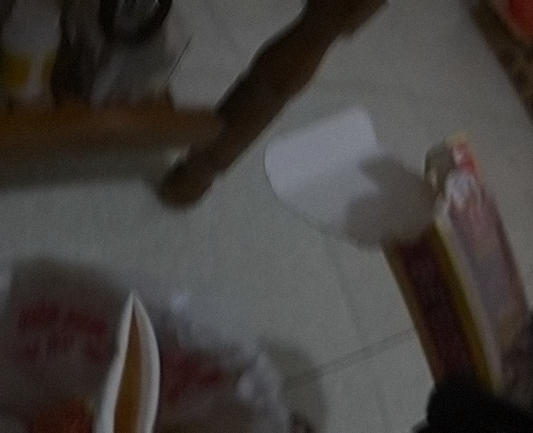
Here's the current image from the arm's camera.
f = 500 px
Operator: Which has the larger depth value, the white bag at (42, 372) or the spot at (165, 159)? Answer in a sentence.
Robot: Between the spot at (165, 159) and the white bag at (42, 372), the one that lies farther from the camera is the spot at (165, 159).
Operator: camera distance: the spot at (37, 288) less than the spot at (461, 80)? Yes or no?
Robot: Yes.
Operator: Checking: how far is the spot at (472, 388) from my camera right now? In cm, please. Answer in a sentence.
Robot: The photo places the spot at (472, 388) at a depth of 11.6 cm.
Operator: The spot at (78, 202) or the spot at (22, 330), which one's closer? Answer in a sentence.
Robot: Between the spot at (22, 330) and the spot at (78, 202), the one that comes first in depth is the spot at (22, 330).
